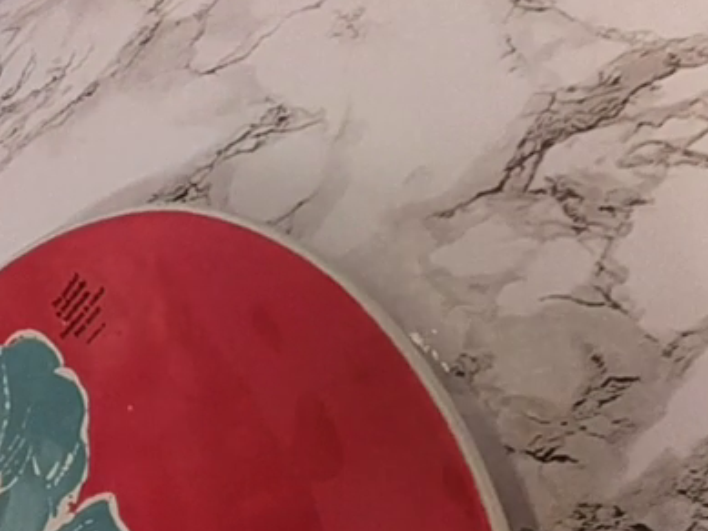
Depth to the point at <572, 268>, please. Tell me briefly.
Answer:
I'd say 15.2 cm.
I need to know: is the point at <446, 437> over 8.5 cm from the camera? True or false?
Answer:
True.
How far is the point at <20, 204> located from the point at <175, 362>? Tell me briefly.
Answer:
Roughly 12.1 cm.
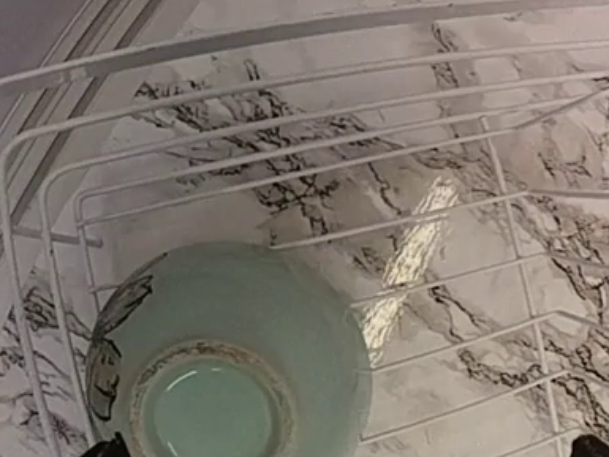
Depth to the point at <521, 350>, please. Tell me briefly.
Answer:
I'd say 25.6 cm.
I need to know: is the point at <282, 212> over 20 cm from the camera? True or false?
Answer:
True.
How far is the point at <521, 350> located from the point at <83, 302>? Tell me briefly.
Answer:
Roughly 22.0 cm.
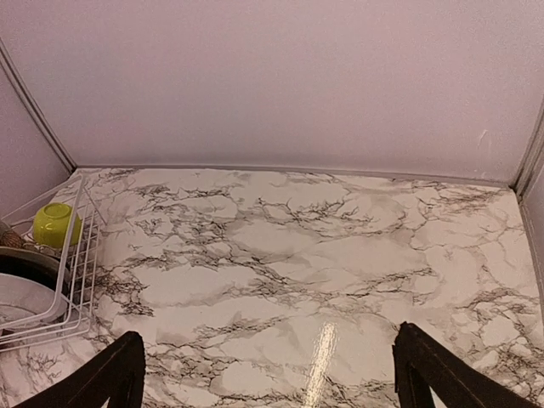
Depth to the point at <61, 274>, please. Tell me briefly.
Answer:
I'd say 34.1 cm.
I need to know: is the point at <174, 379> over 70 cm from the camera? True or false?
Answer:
False.
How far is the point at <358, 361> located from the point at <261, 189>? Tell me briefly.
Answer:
Roughly 33.3 cm.
